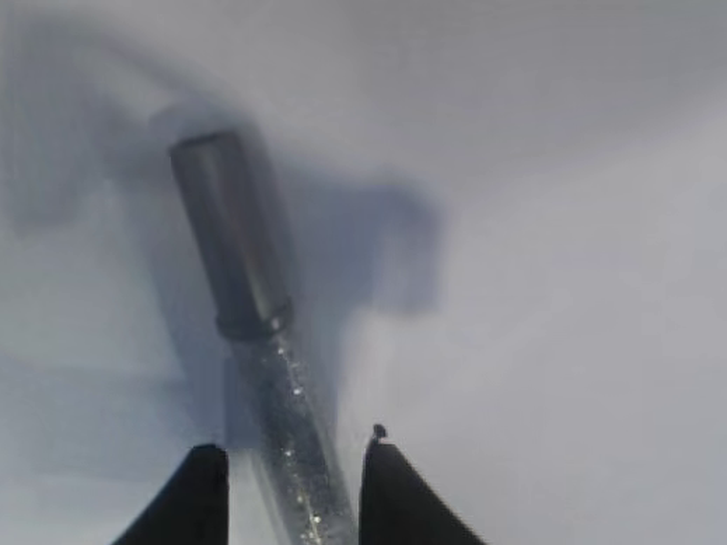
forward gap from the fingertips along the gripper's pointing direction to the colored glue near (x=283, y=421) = 1.1 centimetres
